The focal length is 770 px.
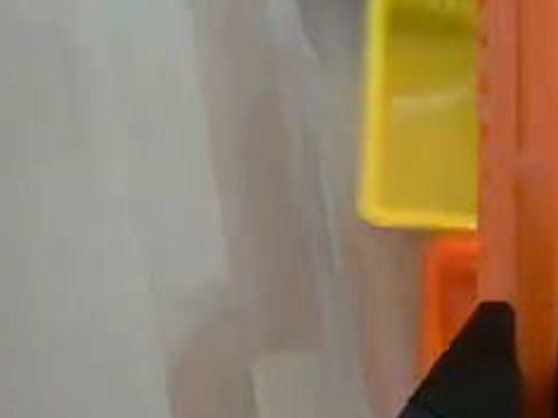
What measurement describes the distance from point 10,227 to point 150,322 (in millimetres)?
96

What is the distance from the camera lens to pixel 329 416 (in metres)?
0.466

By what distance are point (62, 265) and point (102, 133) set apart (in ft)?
0.272

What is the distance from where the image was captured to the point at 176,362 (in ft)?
1.526

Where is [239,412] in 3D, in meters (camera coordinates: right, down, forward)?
(-0.021, 0.120, 0.462)

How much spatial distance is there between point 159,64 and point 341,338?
20.7cm

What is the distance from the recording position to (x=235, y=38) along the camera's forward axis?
1.684 ft

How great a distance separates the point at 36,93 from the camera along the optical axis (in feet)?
1.617

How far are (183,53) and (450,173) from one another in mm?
225

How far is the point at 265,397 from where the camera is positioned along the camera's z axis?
0.465m

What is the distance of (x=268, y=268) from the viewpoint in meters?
0.482

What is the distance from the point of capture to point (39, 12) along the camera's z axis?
504 millimetres

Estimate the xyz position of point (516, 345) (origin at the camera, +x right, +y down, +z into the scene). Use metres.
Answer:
(0.026, 0.015, 0.082)

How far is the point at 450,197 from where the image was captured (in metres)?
0.348

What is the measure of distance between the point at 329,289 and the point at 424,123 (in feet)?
0.528

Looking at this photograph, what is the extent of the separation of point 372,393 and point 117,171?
206mm

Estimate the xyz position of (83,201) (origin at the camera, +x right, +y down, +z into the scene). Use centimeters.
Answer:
(-11.2, -0.4, 48.1)

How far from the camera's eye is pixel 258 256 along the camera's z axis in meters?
0.483
